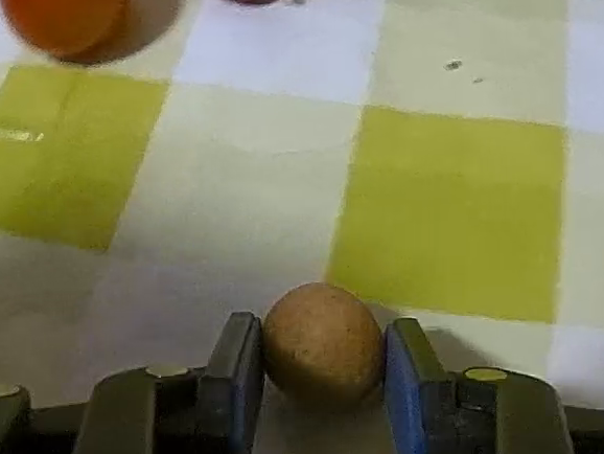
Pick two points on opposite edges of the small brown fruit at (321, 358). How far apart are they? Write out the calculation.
Actual size ≈ 2.3 cm
Opposite edges: (320, 407), (325, 283)
Apparent size = √((325 - 320)² + (407 - 283)²) = 124 px
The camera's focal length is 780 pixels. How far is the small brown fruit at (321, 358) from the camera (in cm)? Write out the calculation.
Distance from the camera = focal length · actual size / apparent size = 780 · 2.3 / 124 = 14.5 cm
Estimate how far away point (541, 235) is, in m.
0.184
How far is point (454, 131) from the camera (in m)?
0.203
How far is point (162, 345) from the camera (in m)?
0.179
